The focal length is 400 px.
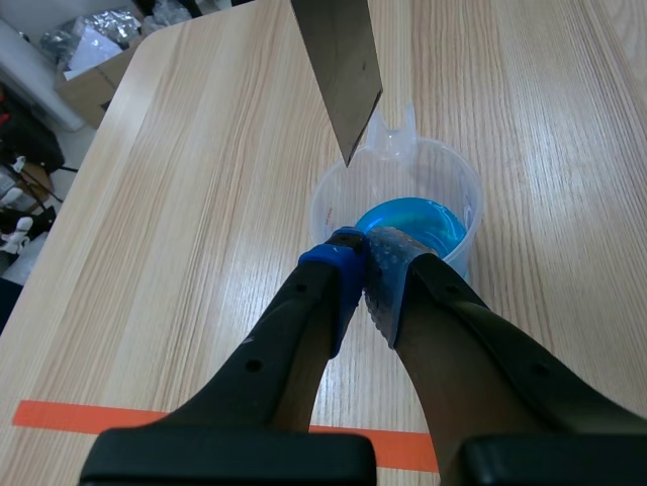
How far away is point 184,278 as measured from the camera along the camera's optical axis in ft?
1.123

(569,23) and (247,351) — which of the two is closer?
(247,351)

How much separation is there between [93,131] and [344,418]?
215.8 centimetres

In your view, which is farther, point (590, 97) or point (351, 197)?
point (590, 97)

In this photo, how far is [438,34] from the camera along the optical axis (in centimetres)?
39.5

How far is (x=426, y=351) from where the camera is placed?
0.096 m

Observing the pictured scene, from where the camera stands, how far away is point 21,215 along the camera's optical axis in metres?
1.556

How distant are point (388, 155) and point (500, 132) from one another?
13.3 centimetres

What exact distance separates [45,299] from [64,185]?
164.5 cm

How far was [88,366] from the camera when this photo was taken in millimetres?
329

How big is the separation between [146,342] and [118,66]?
1.887 m

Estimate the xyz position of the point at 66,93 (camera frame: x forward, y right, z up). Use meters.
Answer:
(1.811, -1.201, 0.721)

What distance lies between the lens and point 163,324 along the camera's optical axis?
1.069 feet

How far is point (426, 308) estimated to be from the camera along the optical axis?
9.4 cm

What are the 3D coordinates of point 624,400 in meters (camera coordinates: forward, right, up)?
(0.209, 0.158, -0.080)

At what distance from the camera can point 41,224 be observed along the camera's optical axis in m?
1.563

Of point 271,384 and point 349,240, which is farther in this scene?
point 349,240
